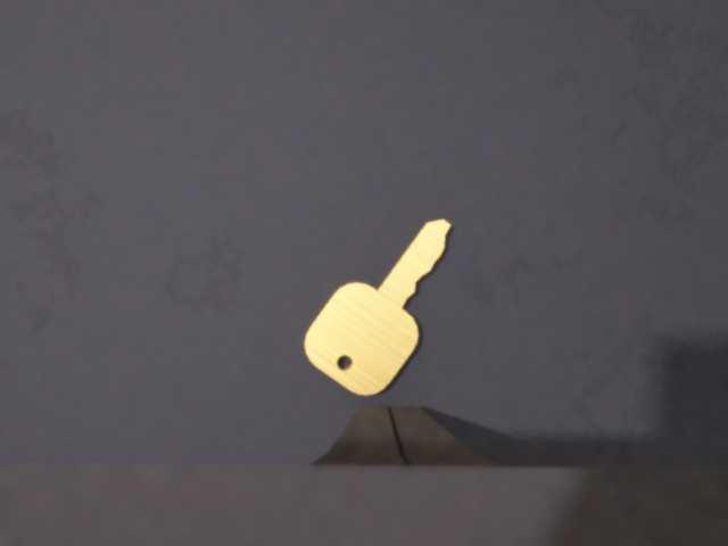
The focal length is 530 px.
### The key at column 373, row 321 is less than 30 cm from camera, true? Answer in JSON.
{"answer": true}

### Compute the depth of the point at column 135, row 55 in camera coordinates. Measure in cm. Round it. Answer in JSON.
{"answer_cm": 13}

### What distance separates the point at column 180, row 273 from the camera in cm? Round it. Answer in JSON.
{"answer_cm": 13}

### is the camera less than 8 cm away from the point at column 429, row 164
Answer in JSON.
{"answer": false}

### Can you tell if the point at column 621, row 309 is more than 19 cm away from the camera? Answer in JSON.
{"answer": false}

### In this image, is the point at column 702, row 350 over 19 cm away from the camera? Answer in JSON.
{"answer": false}

### Looking at this photo, what's the depth of the point at column 105, row 311 in cm? Round it. Answer in JSON.
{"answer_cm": 13}

